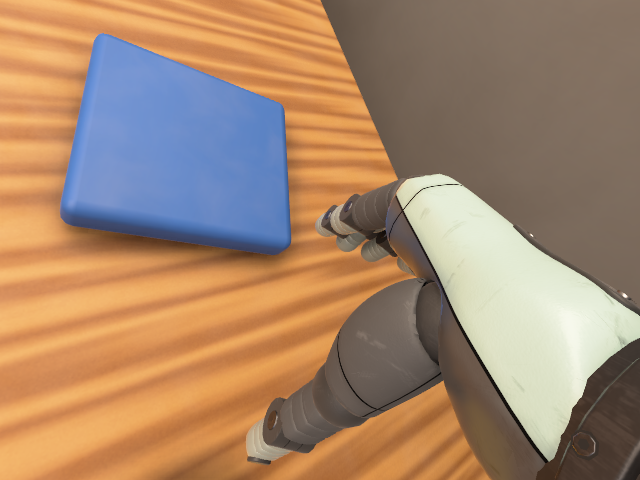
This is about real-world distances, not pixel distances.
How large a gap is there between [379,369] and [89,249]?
0.274 meters

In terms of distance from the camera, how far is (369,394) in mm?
106

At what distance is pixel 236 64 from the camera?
1.481ft

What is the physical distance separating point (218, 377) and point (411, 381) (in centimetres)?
25.1

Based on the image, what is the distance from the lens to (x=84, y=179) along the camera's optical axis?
27.3 cm

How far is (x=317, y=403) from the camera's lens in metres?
0.121

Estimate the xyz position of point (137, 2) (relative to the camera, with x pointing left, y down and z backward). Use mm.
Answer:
(196, -255, -400)

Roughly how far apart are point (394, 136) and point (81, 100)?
1097 millimetres

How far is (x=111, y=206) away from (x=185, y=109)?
121mm

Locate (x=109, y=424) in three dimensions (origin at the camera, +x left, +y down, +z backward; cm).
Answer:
(14.6, 12.8, -25.9)

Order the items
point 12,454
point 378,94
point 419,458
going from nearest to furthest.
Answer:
1. point 12,454
2. point 419,458
3. point 378,94

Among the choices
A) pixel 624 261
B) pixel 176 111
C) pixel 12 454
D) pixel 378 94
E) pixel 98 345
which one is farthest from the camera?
pixel 378 94

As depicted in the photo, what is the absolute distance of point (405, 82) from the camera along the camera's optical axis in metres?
1.207

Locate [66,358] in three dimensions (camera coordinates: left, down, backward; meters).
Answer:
(0.175, 0.082, -0.258)

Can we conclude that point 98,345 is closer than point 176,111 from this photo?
Yes

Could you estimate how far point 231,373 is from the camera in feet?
1.043

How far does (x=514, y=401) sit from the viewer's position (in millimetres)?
67

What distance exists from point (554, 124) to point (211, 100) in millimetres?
890

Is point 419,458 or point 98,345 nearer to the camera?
point 98,345

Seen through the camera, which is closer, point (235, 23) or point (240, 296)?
point (240, 296)

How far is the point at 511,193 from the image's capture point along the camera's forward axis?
1020 mm

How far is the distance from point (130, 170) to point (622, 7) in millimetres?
1029

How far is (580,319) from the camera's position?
0.069 m
